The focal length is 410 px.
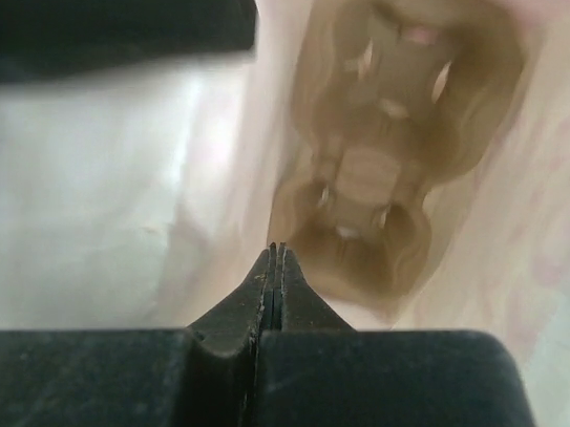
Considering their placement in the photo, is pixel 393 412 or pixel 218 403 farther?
pixel 218 403

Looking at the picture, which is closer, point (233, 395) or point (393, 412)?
point (393, 412)

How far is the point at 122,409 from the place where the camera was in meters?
0.031

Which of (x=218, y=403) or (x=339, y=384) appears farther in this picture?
(x=218, y=403)

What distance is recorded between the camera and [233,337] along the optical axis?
0.251 feet

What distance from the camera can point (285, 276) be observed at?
4.61 inches

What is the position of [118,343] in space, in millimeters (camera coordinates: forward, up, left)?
(34, -11, 14)

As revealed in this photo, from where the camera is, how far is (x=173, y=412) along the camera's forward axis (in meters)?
0.037

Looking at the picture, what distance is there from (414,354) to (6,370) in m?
0.032

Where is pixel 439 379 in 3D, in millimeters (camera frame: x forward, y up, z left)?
(31, -13, -12)

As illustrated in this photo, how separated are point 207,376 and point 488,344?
2.8 cm

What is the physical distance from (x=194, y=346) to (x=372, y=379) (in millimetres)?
18

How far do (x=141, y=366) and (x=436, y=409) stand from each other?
2.3 centimetres

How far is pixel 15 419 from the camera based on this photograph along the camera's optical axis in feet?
0.101

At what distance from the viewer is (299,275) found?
0.391 ft

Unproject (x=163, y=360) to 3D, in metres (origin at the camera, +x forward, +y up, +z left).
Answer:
(0.035, -0.012, 0.010)

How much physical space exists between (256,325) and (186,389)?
0.043 m

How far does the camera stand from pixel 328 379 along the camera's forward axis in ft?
0.104

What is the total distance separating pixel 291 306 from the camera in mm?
93

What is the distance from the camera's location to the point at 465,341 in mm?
34
